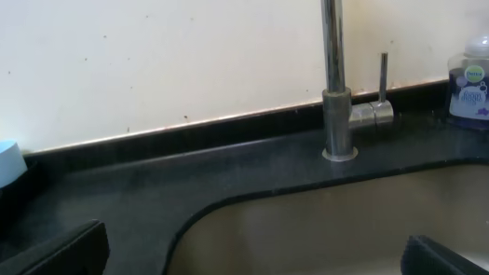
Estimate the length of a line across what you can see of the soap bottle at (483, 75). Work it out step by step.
Physical size ≈ 12.5 cm
Endpoints: (481, 129), (485, 35)
Size in the image = √((485 − 481)² + (129 − 35)²) = 94 px
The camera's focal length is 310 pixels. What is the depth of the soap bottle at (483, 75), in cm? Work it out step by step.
Distance from the camera = focal length × physical size ÷ size in the image = 310 × 12.5 ÷ 94 = 41.2 cm
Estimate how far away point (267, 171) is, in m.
0.412
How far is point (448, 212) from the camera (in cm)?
37.0
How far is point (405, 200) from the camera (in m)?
0.372
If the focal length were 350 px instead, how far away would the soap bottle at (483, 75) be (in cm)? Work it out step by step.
Distance from the camera = focal length × physical size ÷ size in the image = 350 × 12.5 ÷ 94 = 46.5 cm
